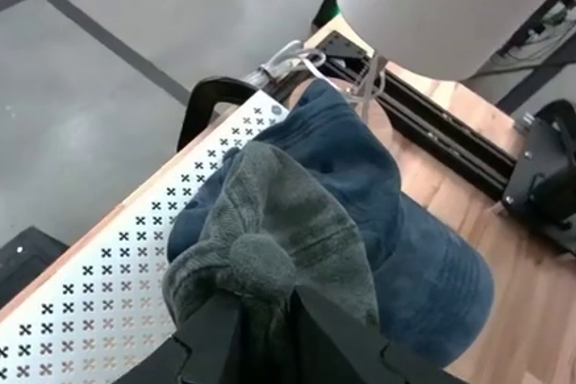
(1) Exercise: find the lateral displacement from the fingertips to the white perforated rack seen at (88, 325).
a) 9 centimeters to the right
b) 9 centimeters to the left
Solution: b
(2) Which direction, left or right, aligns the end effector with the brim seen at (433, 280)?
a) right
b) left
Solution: a
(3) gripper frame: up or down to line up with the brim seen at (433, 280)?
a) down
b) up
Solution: a
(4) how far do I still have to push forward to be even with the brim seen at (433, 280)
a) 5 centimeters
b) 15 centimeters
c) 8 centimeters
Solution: b
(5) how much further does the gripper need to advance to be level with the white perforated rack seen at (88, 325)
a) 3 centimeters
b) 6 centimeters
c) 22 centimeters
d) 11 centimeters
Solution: d
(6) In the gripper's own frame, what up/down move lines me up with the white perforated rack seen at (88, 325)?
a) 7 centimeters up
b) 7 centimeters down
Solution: b
